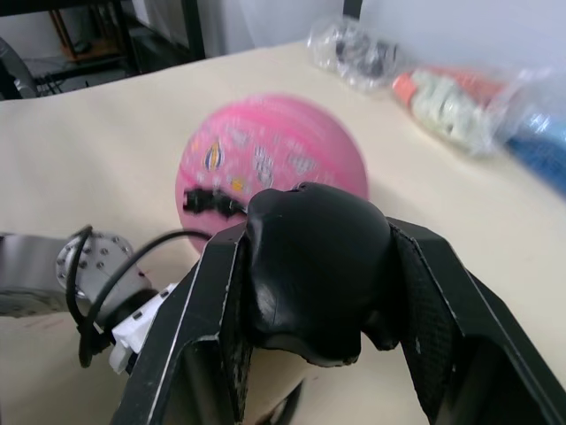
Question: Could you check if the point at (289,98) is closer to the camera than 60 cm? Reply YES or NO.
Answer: YES

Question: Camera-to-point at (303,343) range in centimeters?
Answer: 6.4

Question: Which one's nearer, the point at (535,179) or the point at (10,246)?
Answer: point at (10,246)

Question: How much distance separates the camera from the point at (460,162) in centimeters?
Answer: 51.5

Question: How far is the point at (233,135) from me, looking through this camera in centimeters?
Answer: 27.0

